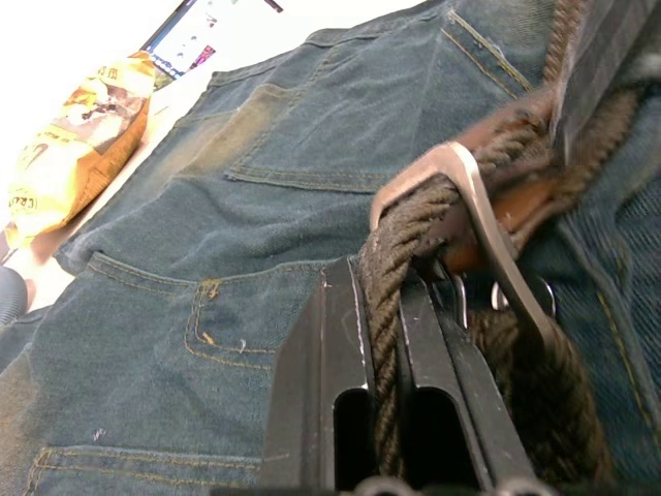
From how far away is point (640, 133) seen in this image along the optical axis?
97 mm

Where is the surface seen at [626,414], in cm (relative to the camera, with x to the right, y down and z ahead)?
(6.0, 3.3, 8.1)

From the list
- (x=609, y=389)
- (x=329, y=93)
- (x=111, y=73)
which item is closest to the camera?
(x=609, y=389)

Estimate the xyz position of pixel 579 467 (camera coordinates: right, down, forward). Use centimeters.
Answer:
(4.2, 3.7, 6.9)

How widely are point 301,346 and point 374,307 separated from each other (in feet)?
0.05

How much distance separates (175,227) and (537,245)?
0.21 meters

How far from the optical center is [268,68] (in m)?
0.40

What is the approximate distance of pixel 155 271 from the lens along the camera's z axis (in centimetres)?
23.0

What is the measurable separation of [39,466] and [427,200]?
20.6 cm

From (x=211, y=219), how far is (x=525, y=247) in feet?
0.61

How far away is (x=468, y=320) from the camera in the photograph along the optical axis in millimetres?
82

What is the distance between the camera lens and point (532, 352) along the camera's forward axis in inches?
2.93

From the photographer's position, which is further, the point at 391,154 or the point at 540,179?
the point at 391,154

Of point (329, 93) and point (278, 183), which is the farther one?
point (329, 93)

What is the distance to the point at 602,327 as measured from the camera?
0.09 meters

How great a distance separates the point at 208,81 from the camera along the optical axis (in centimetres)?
53.8

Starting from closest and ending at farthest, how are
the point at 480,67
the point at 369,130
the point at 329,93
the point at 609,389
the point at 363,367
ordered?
the point at 363,367 → the point at 609,389 → the point at 480,67 → the point at 369,130 → the point at 329,93

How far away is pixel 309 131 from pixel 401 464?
21.8 cm

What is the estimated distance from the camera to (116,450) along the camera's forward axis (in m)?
0.16

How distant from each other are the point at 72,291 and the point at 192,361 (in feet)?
0.45

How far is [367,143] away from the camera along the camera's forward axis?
0.21 m

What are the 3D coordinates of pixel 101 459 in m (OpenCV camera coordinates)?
(-0.093, 0.085, 0.164)

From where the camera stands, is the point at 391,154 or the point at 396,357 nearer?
the point at 396,357
